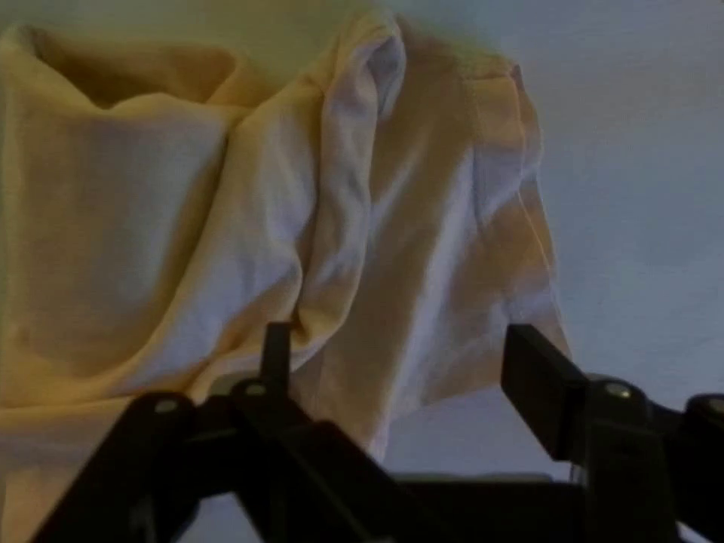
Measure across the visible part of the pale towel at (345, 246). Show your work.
Real size: about 21.6 cm
Edges: (7, 285), (544, 224)
Size in pixels = sqrt((544 - 7)^2 + (285 - 224)^2) = 540 px
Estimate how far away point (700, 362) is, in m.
0.273
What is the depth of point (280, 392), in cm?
12.2
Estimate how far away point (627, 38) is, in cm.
21.4
